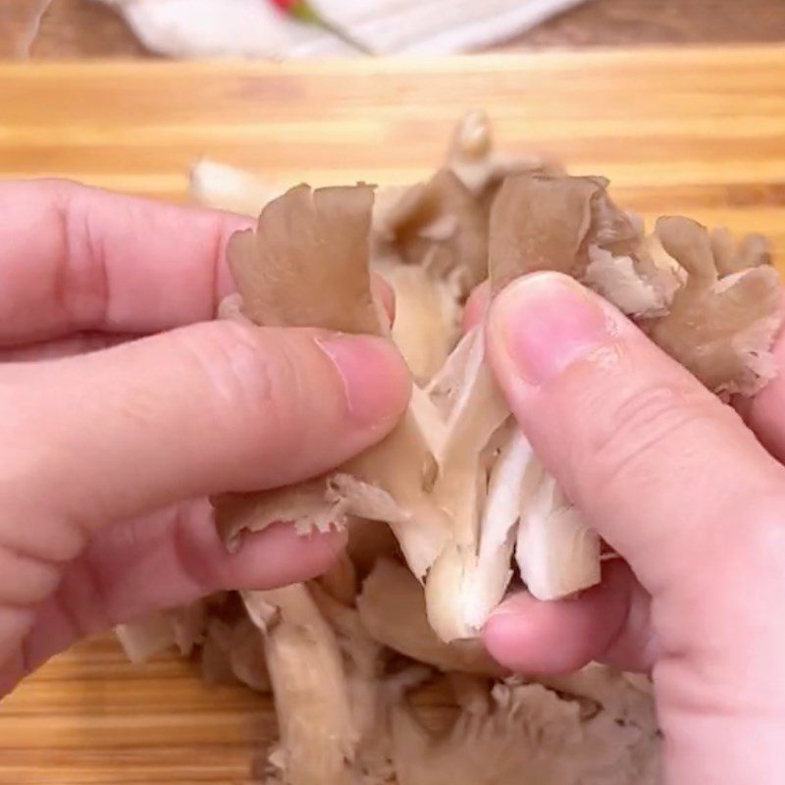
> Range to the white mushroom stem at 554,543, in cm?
28.9
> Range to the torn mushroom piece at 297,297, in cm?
28.3
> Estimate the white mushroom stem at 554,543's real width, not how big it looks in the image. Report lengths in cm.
1.2
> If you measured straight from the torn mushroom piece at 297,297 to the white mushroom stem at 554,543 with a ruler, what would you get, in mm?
51
